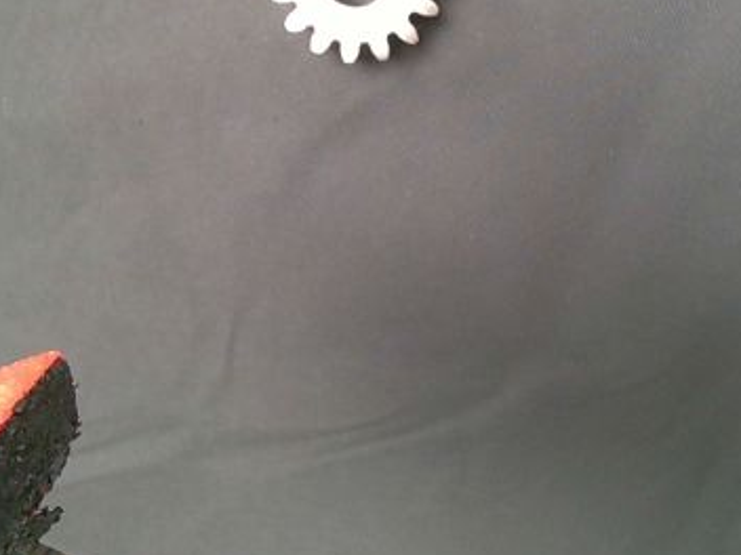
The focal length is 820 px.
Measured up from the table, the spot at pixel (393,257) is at 0 centimeters.
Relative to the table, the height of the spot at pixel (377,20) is 2 centimeters.
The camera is 22 centimeters above the table.
